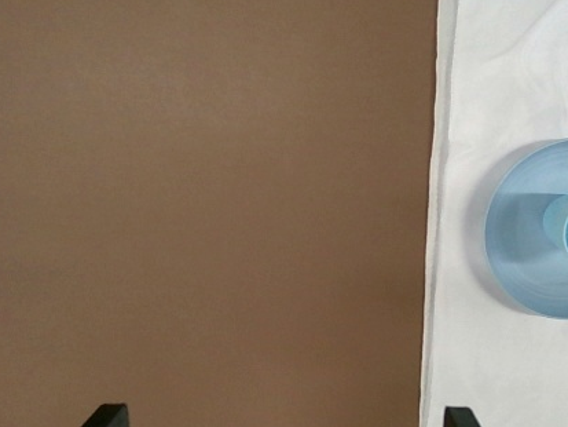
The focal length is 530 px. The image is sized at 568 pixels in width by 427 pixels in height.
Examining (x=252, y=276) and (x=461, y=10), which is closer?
(x=461, y=10)

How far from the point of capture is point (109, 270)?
2.090 feet

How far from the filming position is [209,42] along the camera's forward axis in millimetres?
588

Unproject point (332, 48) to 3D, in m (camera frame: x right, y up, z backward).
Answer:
(0.052, 0.175, -0.575)

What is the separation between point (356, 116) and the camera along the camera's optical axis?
58.2cm

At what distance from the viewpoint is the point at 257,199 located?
0.607m

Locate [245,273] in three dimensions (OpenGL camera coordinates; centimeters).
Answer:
(-4.4, -7.0, -62.0)

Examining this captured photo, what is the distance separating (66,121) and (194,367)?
318 millimetres

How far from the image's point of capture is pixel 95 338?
65.1 centimetres

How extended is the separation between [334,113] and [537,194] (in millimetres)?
239

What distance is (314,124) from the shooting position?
588mm

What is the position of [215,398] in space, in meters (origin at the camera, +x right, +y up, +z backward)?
(-0.083, -0.225, -0.645)

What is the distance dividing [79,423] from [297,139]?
1.452 ft

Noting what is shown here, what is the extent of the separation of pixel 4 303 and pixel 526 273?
0.612m

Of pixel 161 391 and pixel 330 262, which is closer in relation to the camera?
pixel 330 262

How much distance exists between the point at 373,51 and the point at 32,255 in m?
0.456

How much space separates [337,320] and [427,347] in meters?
0.110

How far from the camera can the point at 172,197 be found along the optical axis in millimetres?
617

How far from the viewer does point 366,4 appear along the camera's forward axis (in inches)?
22.26

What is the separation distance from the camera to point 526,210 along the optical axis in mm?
570

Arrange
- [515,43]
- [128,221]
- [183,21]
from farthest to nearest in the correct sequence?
[128,221]
[183,21]
[515,43]

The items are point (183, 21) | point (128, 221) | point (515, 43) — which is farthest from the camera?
point (128, 221)

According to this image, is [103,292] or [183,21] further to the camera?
[103,292]
